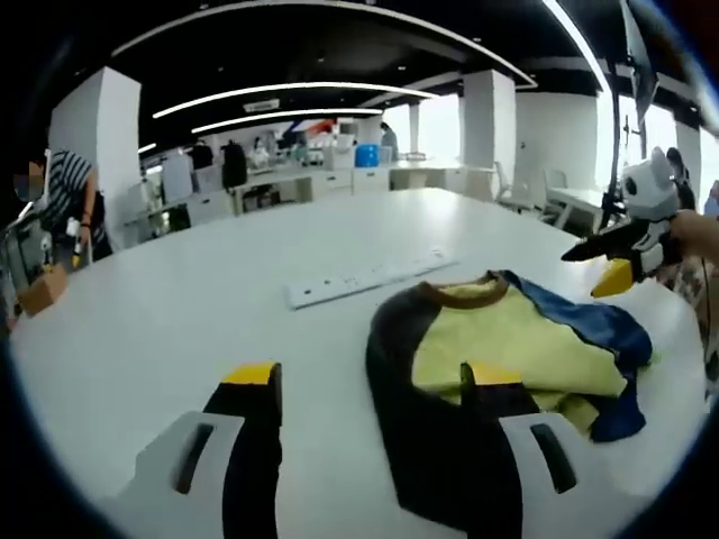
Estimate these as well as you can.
I want to know how far the spot at (x=440, y=148) is from the camera. [centimeters] 472.6
Is the distance from the camera to the spot at (x=206, y=125) smaller than the distance from the camera to the spot at (x=266, y=341)? Nope
Distance of the spot at (x=349, y=228) from the lens in centimeters? 55.2
What depth would a depth sensor at the camera report for the spot at (x=473, y=252) in centimeters? 42.2
